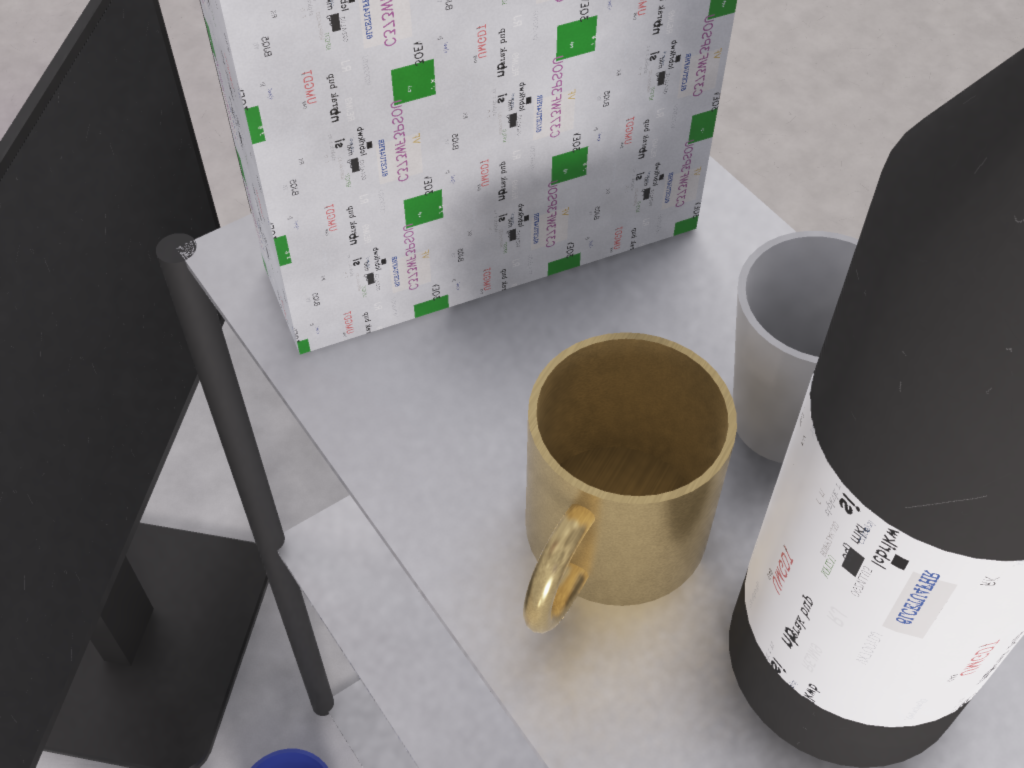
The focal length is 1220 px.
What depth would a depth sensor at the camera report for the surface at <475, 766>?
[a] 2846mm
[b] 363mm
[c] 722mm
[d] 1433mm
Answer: c
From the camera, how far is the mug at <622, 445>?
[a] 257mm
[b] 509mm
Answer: b
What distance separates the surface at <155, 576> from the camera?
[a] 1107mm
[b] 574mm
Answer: a
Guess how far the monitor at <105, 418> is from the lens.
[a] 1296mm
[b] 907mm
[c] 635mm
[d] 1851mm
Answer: b
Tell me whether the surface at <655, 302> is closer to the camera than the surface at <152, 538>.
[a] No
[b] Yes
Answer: b
